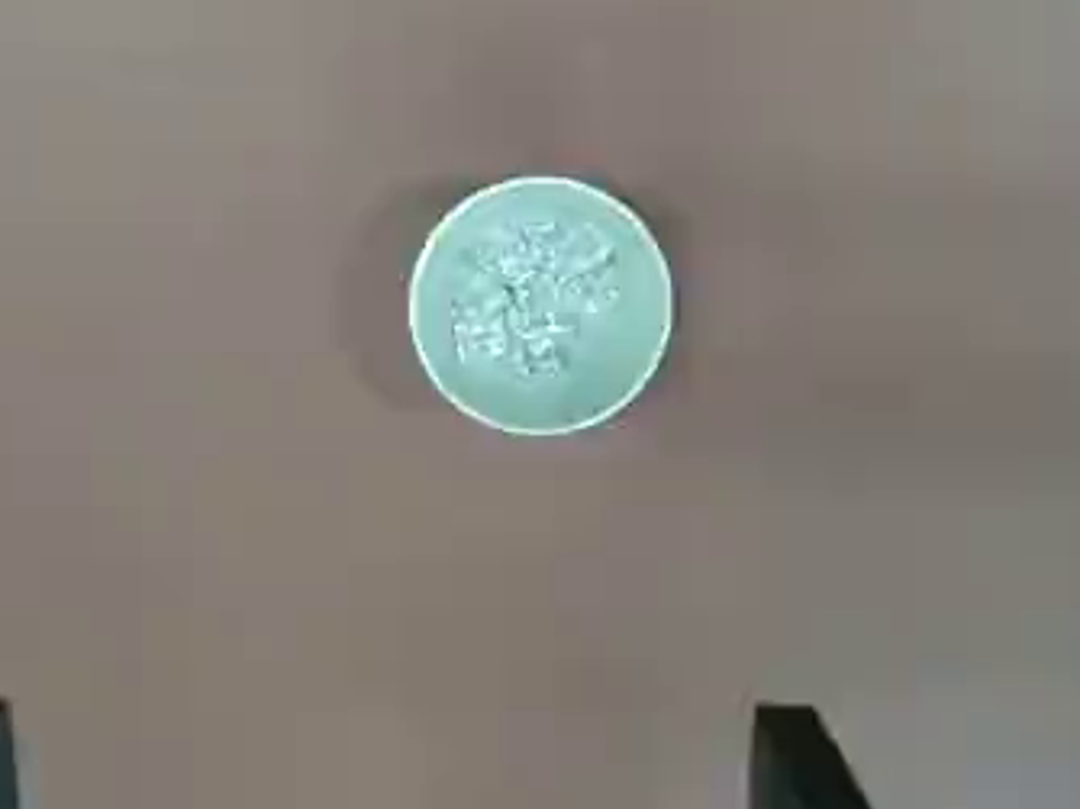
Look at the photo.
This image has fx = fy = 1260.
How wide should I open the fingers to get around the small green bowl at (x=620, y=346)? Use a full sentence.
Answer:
For the small green bowl at (x=620, y=346), the width is 123 mm.
